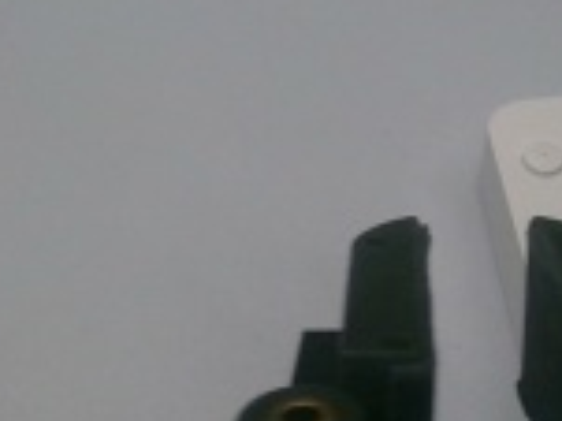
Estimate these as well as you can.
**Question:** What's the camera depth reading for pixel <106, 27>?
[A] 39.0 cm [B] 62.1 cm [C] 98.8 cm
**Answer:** A

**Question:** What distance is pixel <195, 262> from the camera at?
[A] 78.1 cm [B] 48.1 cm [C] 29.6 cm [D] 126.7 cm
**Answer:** C

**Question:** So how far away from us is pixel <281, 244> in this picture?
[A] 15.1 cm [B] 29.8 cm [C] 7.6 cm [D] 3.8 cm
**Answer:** B

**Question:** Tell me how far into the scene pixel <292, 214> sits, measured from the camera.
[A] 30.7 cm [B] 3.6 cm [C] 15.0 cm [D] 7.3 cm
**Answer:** A

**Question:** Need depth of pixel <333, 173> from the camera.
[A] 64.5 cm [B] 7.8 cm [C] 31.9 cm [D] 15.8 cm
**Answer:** C

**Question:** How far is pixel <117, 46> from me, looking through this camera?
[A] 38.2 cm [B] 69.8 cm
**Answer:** A

